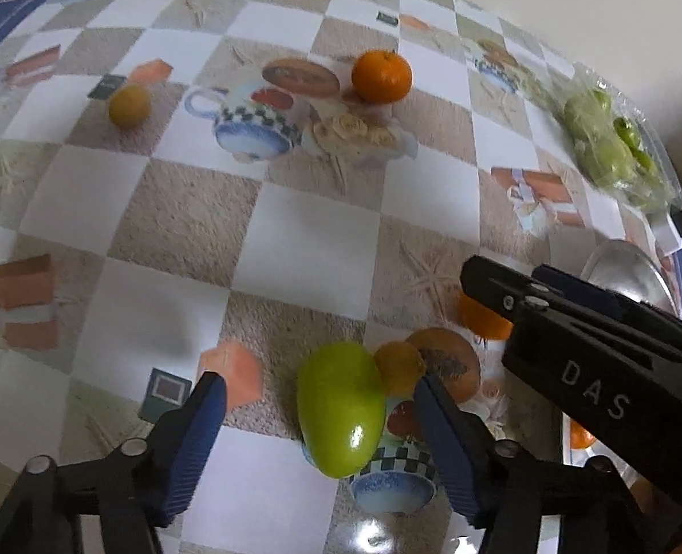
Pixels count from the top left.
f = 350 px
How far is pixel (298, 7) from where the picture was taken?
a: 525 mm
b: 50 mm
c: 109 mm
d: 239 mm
d: 239 mm
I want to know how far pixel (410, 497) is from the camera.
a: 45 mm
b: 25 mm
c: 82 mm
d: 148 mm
d: 148 mm
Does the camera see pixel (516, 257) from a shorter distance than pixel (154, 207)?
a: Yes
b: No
b: No
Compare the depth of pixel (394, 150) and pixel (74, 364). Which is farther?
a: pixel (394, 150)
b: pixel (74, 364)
a: pixel (394, 150)
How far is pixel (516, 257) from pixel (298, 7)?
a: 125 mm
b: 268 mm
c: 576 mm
b: 268 mm
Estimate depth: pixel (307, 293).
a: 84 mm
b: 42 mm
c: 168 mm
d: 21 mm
c: 168 mm
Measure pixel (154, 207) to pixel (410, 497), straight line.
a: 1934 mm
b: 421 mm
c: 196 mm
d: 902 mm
c: 196 mm
